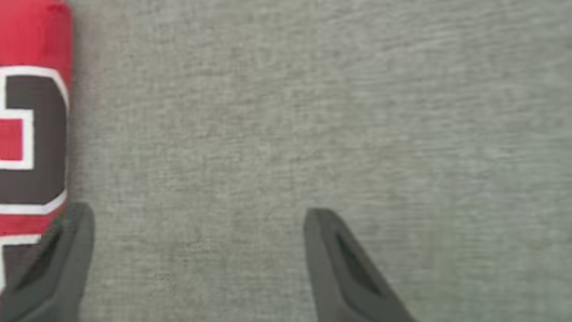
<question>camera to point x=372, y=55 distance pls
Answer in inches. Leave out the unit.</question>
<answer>5.1</answer>
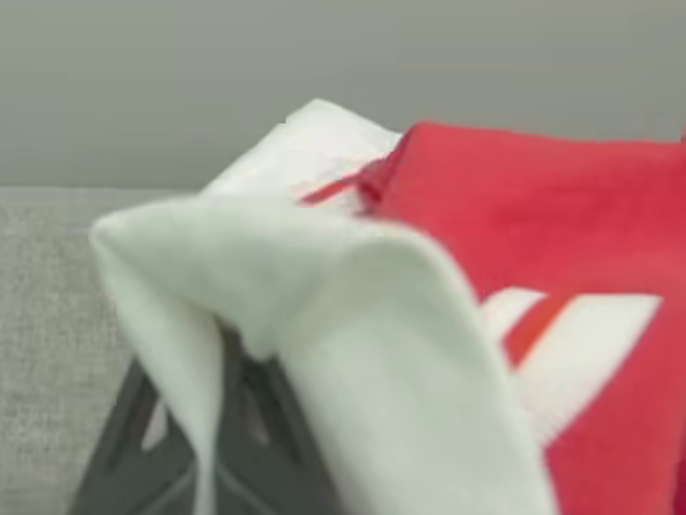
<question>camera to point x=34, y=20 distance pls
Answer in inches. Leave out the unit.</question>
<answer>15.1</answer>
